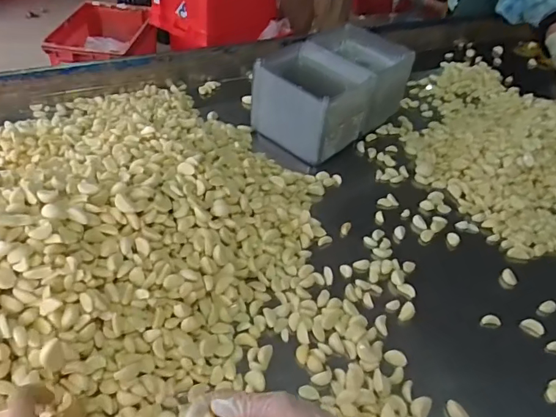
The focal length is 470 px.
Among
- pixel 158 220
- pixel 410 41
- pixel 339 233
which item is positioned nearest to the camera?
pixel 158 220

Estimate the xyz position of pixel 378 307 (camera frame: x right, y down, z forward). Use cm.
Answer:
(13.5, 13.5, 64.0)

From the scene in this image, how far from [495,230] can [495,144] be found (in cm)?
19.1

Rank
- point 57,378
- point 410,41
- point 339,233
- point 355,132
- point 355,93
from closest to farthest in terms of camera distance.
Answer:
1. point 57,378
2. point 339,233
3. point 355,93
4. point 355,132
5. point 410,41

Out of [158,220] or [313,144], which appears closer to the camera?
[158,220]

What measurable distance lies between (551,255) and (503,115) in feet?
1.21

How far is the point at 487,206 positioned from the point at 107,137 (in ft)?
2.11

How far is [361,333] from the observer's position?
592 millimetres

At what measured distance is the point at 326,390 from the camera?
1.798 feet

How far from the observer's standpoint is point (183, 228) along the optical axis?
0.60 m

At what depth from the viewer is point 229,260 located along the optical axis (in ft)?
2.05

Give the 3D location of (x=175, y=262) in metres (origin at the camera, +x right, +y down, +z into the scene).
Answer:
(-0.129, 0.067, 0.582)

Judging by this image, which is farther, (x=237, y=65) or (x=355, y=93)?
(x=237, y=65)

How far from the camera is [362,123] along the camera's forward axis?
2.950ft

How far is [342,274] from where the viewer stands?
67.2 cm

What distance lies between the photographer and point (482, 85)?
116.4 cm

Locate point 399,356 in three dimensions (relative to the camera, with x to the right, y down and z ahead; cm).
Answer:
(14.5, 17.8, 56.8)

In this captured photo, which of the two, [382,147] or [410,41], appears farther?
[410,41]

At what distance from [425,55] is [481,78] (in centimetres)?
34.7

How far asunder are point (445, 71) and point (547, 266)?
63.5 centimetres

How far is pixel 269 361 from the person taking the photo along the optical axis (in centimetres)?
56.0

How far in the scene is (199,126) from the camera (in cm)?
78.8

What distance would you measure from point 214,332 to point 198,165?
239 millimetres
